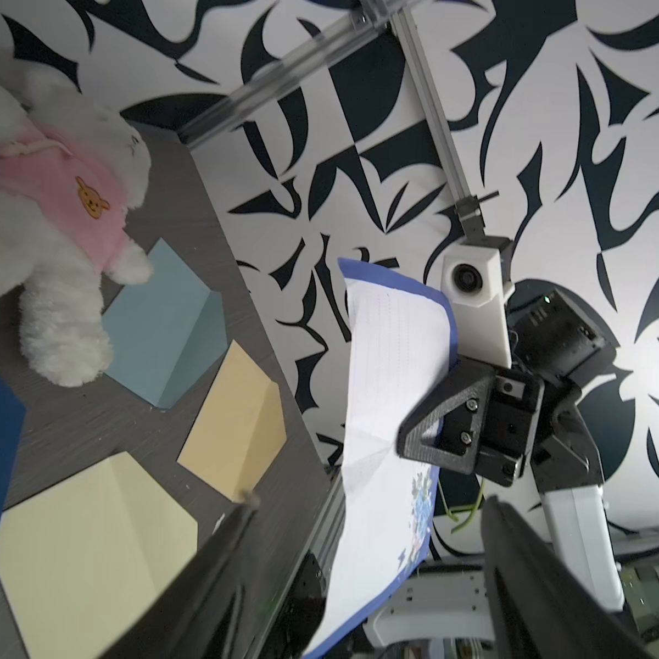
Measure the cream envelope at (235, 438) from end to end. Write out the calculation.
Physical size ≈ 21.0 cm
Endpoints: (213, 487), (266, 375)
Size in pixels = √((266 - 213)² + (487 - 375)²) = 124 px
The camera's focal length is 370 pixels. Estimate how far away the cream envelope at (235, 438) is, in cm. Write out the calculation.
Distance from the camera = focal length · physical size / size in pixels = 370 · 21.0 / 124 = 62.7 cm
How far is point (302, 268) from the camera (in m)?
0.760
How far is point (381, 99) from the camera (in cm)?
64.9
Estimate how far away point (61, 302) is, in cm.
34.2
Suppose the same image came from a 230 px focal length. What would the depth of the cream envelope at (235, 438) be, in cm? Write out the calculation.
Distance from the camera = focal length · physical size / size in pixels = 230 · 21.0 / 124 = 39.0 cm
